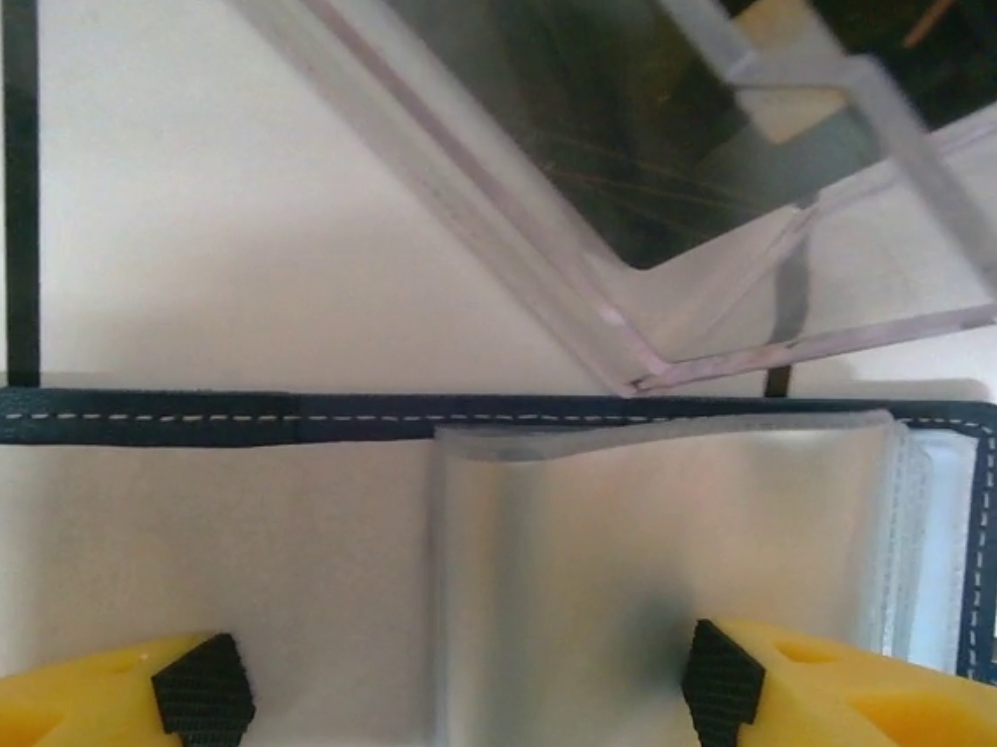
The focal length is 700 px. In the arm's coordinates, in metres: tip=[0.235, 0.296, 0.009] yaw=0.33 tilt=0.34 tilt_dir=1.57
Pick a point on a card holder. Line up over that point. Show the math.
Card holder: at (141, 410)
Going straight down, the gripper lands at: (453, 655)
Offset right in the picture ≈ -0.039 m
Offset up in the picture ≈ 0.035 m
Picture right, in the arm's axes = (cos(yaw), sin(yaw)) = (cos(0.33), sin(0.33)) = (0.946, 0.324)
Picture up, in the arm's axes = (-sin(yaw), cos(yaw)) = (-0.324, 0.946)
Move = offset right · picture right + offset up · picture up = -0.039 · (0.946, 0.324) + 0.035 · (-0.324, 0.946) = (-0.048, 0.020) m
Goal = tip + move = (0.235, 0.296) + (-0.048, 0.020) = (0.187, 0.316) m
Distance to move = √((-0.048)² + 0.020²) = 0.052 m
Lined up already (within 0.02 m)? 0.052 ≥ 0.02, so no
